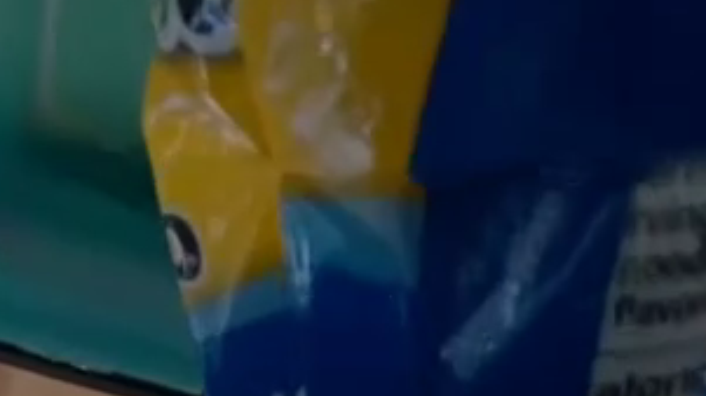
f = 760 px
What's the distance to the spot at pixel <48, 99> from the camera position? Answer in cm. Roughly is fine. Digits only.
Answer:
19
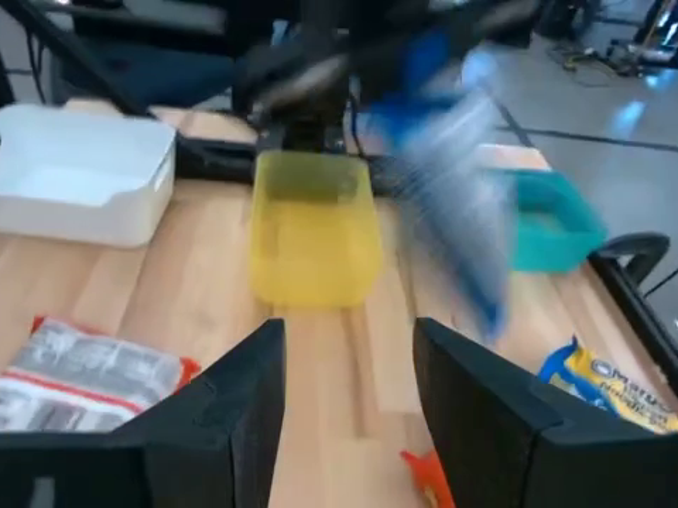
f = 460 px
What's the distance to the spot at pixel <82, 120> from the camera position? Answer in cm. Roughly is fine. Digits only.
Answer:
50
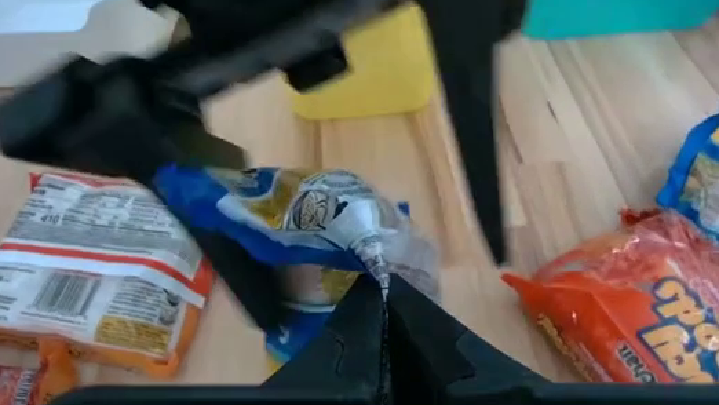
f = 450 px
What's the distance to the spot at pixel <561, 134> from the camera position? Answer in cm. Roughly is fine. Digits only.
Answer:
34
